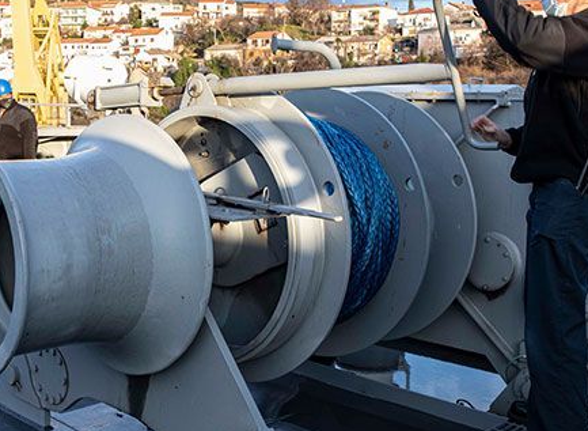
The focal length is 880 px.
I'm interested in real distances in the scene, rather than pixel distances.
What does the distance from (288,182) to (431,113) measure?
1.42m

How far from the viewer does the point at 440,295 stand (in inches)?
159

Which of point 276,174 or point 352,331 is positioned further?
point 352,331

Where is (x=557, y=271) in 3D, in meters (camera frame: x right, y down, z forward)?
(0.81, 0.17, 2.76)

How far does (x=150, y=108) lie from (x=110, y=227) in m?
1.09

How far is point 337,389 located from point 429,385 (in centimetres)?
89

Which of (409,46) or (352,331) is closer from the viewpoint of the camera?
(352,331)

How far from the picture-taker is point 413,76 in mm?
3123

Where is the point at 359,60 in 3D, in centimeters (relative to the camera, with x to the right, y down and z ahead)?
(477, -1138, 6463)

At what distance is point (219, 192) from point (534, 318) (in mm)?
1331

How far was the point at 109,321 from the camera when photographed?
9.29 ft

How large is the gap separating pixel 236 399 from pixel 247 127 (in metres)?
1.00

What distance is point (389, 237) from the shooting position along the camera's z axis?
145 inches

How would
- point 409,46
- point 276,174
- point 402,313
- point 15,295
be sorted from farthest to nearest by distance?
point 409,46
point 402,313
point 276,174
point 15,295

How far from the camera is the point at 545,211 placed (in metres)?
2.80

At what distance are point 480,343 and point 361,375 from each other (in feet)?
2.92

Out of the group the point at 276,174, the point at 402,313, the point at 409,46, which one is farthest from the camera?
the point at 409,46

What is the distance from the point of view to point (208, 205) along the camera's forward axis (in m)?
3.05

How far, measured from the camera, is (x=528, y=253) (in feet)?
9.40

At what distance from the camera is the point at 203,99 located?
3379mm

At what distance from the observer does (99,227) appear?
2694mm

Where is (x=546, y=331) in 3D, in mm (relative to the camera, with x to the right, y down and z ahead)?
(778, 356, 2778)

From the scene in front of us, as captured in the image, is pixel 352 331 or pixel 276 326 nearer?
pixel 276 326
